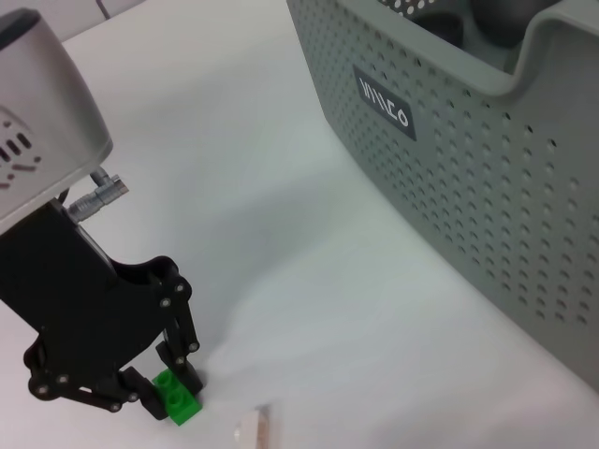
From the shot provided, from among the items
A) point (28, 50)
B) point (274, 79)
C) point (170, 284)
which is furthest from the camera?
point (274, 79)

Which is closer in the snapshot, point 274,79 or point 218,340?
point 218,340

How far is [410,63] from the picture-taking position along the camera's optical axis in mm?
236

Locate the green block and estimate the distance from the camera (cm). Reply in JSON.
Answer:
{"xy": [181, 405], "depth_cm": 31.3}

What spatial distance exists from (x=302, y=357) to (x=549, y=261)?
0.152m

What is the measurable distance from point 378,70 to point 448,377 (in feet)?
0.518

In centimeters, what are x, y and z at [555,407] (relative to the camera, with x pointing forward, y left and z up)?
(26.8, -11.7, -8.4)

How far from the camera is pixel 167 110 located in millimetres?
536

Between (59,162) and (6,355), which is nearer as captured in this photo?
(59,162)

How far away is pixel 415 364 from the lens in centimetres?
30.2

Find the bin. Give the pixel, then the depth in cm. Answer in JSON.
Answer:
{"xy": [487, 169], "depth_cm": 22.6}

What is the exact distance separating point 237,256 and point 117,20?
45.7 cm

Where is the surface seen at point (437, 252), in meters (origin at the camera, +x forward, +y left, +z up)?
(0.334, -0.078, -0.015)

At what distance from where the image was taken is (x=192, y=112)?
0.523 m

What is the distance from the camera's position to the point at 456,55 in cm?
20.1

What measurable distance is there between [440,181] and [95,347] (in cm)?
17.6

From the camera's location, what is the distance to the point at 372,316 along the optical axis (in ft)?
1.076

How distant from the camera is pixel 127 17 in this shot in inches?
27.61

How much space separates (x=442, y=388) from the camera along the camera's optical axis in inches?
11.39
